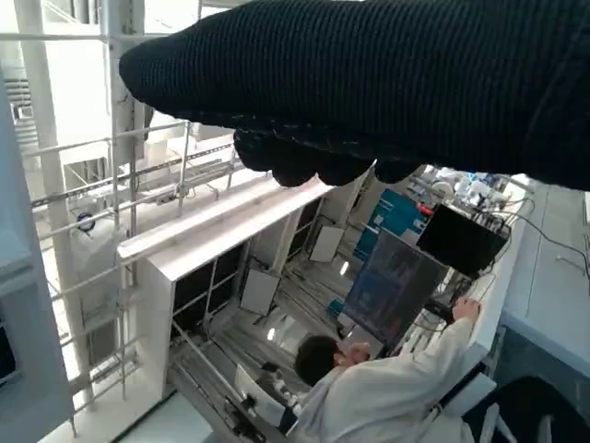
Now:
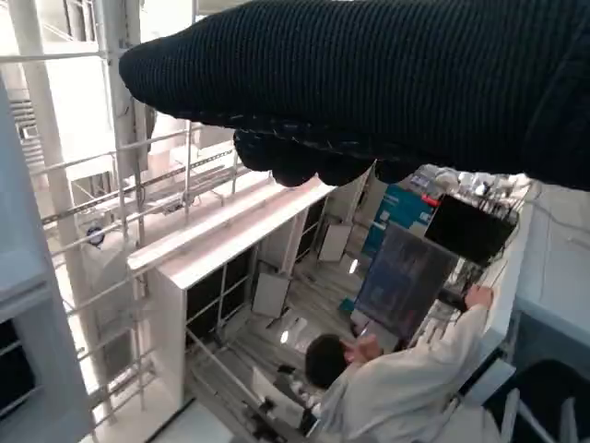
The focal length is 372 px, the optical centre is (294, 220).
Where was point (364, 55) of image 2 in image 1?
on the gripper
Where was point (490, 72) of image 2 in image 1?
on the gripper
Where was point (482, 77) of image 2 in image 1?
on the gripper
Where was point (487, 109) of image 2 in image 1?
on the gripper
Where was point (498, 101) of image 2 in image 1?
on the gripper
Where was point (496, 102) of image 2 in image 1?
on the gripper
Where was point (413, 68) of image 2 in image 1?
on the gripper
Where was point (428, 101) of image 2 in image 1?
on the gripper
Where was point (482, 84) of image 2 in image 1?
on the gripper
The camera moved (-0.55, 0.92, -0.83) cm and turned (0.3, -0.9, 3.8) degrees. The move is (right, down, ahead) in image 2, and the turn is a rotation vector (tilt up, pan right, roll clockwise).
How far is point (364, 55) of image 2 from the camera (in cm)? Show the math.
Match in image 1: it moves with the camera, so can't triangulate
Estimated depth ≈ 6.2 cm
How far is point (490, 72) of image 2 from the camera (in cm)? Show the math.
Match in image 1: it moves with the camera, so can't triangulate
Estimated depth ≈ 5.5 cm
